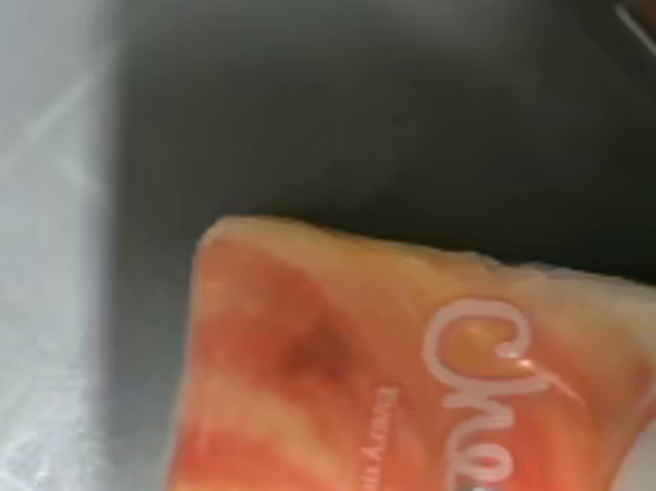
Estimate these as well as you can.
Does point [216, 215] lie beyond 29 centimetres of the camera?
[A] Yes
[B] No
[B]
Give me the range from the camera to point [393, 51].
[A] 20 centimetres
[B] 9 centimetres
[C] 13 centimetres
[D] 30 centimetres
[C]
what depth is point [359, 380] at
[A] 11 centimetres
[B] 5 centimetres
[A]
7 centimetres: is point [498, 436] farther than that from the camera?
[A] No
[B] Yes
[B]
